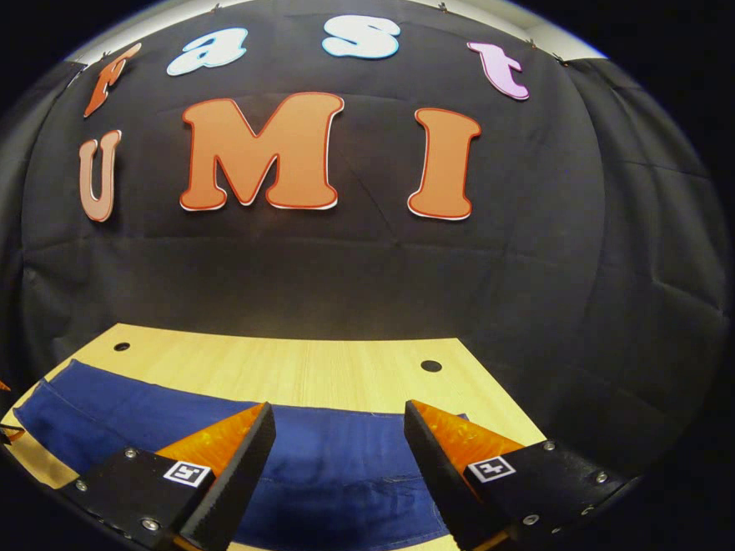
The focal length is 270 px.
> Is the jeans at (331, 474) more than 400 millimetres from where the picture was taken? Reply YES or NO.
NO
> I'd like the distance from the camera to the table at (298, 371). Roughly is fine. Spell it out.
Five hundred fourteen millimetres
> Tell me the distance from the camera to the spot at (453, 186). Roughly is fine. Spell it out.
Five hundred twenty-nine millimetres
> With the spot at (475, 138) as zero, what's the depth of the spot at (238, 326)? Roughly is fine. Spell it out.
Seventy-nine millimetres
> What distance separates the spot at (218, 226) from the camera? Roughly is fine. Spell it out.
Four hundred seventy-four millimetres
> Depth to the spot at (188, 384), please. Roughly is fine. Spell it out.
Three hundred ninety-four millimetres
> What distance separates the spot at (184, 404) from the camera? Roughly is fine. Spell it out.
Three hundred thirty-two millimetres
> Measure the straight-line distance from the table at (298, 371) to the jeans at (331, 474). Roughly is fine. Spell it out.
Two hundred eighty-seven millimetres
